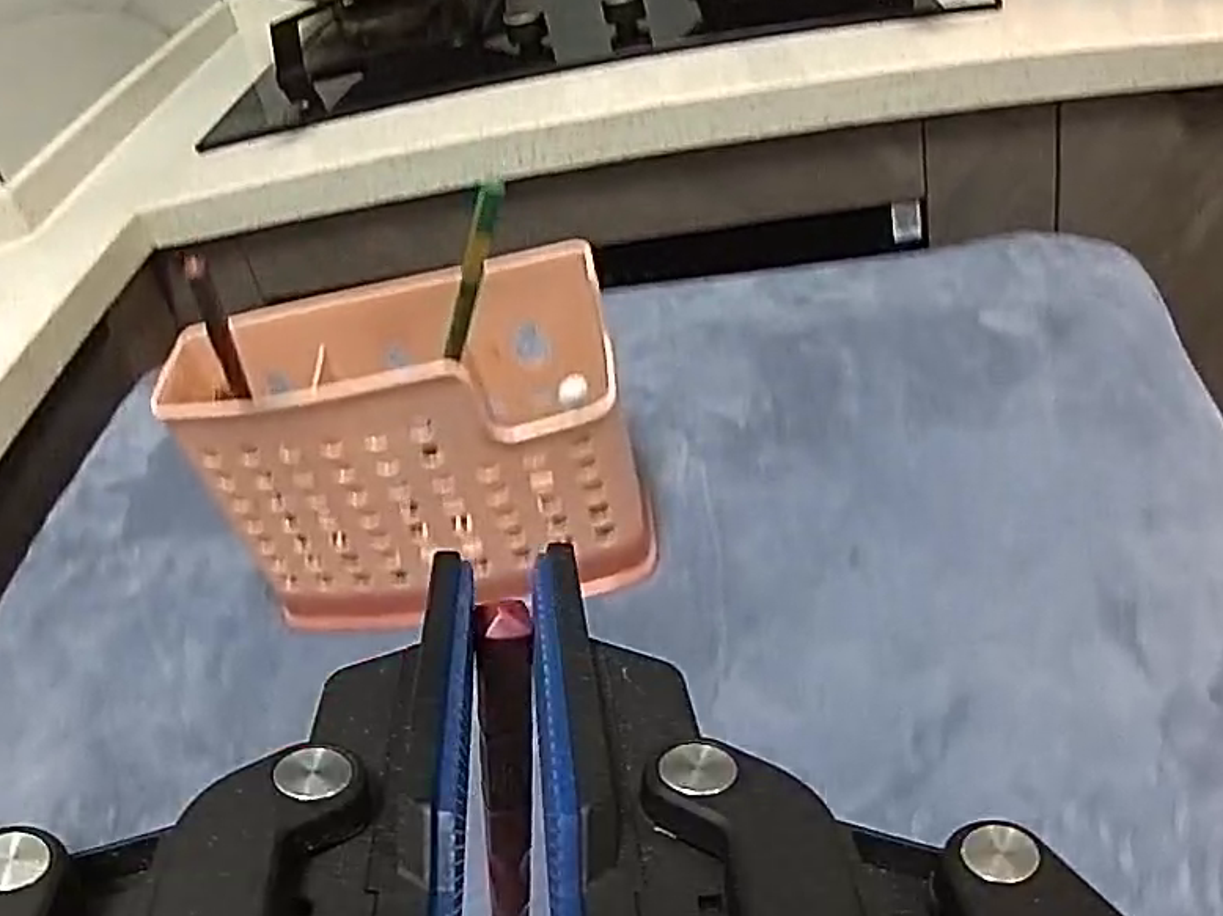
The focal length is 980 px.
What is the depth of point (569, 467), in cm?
39.2
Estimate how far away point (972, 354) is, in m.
0.49
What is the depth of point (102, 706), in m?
0.45
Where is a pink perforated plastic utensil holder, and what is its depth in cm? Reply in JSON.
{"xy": [373, 453], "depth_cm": 38.0}
